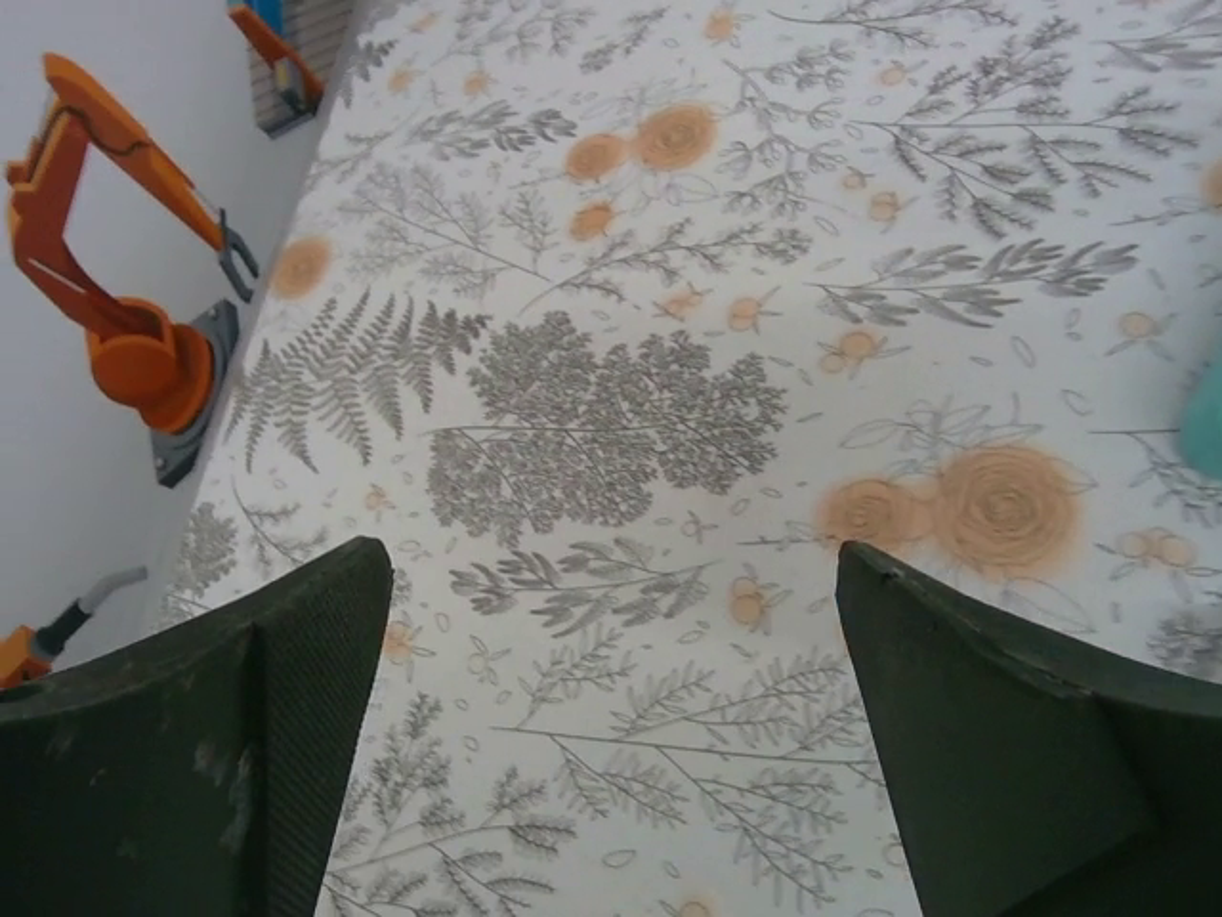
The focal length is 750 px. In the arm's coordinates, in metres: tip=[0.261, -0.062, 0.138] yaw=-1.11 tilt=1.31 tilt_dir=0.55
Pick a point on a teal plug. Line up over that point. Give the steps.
Teal plug: at (1203, 415)
Going straight down, the gripper lands at: (723, 661)
Error right in the image: about 0.155 m
Error up in the image: about 0.065 m
Image right, in the arm's axes = (cos(yaw), sin(yaw)) = (cos(-1.11), sin(-1.11)) = (0.445, -0.896)
Image up, in the arm's axes = (-sin(yaw), cos(yaw)) = (0.896, 0.445)
Move = error right * image right + error up * image up = 0.155 * (0.445, -0.896) + 0.065 * (0.896, 0.445) = (0.127, -0.110) m
Goal = tip + move = (0.261, -0.062) + (0.127, -0.110) = (0.388, -0.172) m
Length of the move = sqrt(0.127^2 + (-0.110)^2) = 0.168 m
Lined up to begin with (within 0.02 m)? 0.168 >= 0.02, so no
